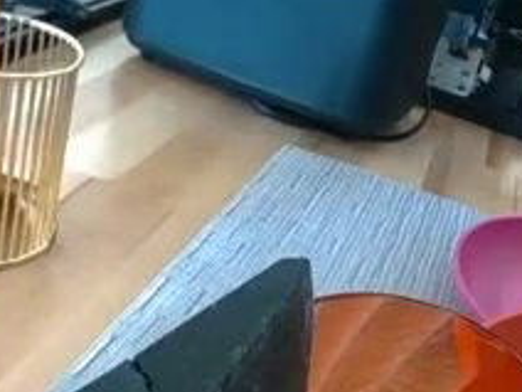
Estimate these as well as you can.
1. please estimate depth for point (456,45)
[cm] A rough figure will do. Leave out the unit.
85
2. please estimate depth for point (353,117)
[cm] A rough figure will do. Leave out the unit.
62
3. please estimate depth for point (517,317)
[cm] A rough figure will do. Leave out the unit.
33
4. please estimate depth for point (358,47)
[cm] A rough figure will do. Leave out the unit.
60
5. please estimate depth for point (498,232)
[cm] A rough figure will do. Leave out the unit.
50
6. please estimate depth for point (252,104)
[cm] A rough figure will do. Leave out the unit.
66
